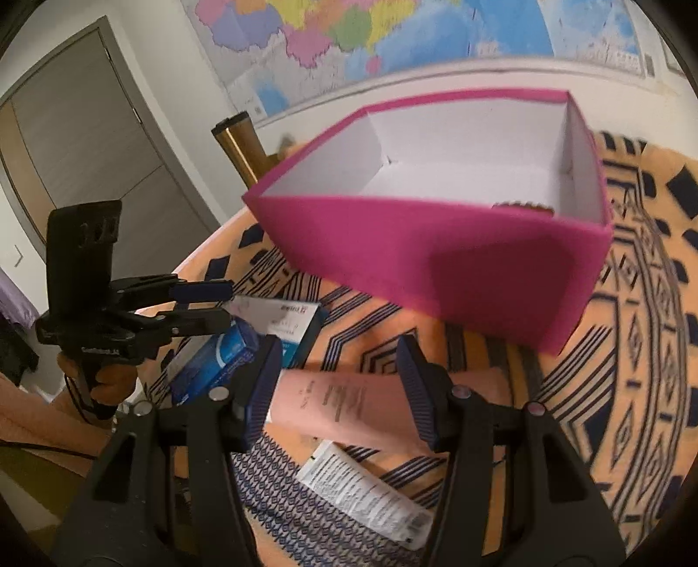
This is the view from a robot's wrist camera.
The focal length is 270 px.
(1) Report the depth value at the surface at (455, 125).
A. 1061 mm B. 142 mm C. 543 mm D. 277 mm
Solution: D
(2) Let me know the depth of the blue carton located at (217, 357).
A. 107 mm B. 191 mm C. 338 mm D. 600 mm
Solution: B
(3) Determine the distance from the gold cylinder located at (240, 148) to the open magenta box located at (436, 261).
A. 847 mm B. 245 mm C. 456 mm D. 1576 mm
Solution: C
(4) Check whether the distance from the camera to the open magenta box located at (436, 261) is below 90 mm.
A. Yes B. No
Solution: B
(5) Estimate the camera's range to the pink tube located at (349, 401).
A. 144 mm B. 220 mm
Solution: A
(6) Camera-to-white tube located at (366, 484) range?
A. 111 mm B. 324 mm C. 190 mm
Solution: A
